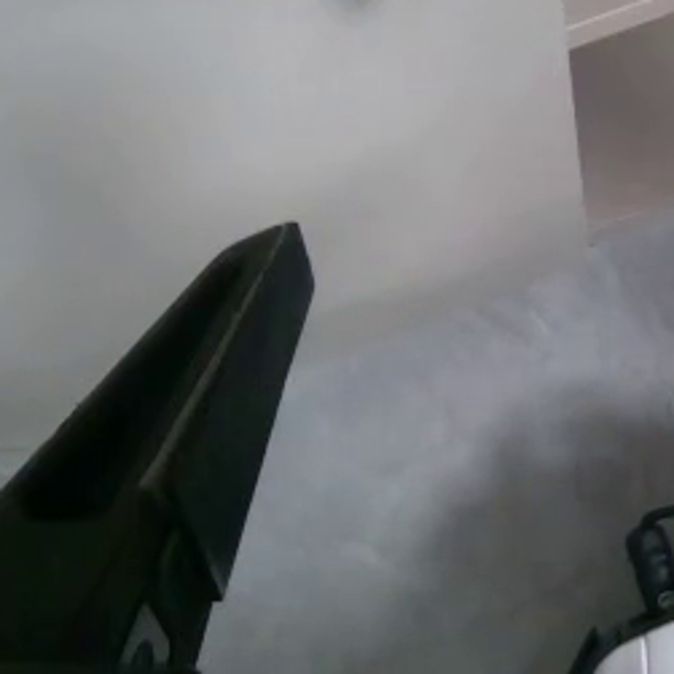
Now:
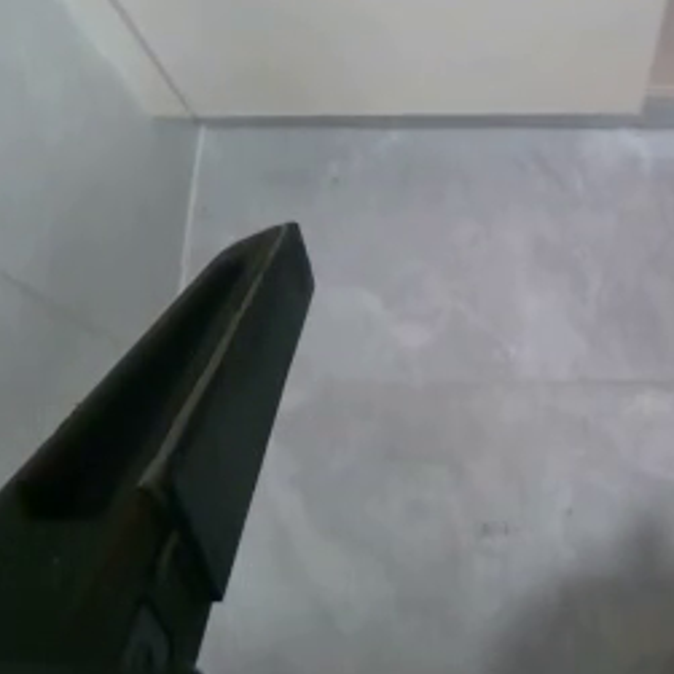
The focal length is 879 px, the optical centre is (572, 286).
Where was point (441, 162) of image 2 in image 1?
[374, 363]
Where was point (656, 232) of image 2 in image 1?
[643, 356]
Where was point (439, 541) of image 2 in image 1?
out of view
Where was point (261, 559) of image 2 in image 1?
out of view
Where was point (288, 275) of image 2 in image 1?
on the gripper
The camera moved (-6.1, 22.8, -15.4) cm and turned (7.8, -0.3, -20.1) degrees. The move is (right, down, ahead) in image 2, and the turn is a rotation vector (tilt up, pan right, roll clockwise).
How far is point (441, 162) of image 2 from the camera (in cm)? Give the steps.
In image 1: (374, 363)
Lens distortion: small
With the camera's turn undone = (374, 363) rotated by (-7.8, 0.3, 20.1) degrees = (340, 409)
Shift in y = 409 − 162 = 247 px
Pixels from centre = 409 − 286 = 123 px
Depth = (focal length × move down − pixels from centre × move ahead) ÷ shift = (879 × 22.8 − 123 × (-15.4)) ÷ 247 = (20041.2 − (-1894.2)) ÷ 247 = 21935.4 ÷ 247 = 88.8 cm
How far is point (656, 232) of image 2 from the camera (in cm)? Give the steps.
In image 1: (643, 356)
Lens distortion: small
With the camera's turn undone = (643, 356) rotated by (-7.8, 0.3, 20.1) degrees = (599, 498)
Shift in y = 498 − 232 = 266 px
Pixels from centre = 498 − 286 = 212 px
Depth = (focal length × move down − pixels from centre × move ahead) ÷ shift = (879 × 22.8 − 212 × (-15.4)) ÷ 266 = (20041.2 − (-3264.8)) ÷ 266 = 23306 ÷ 266 = 87.6 cm
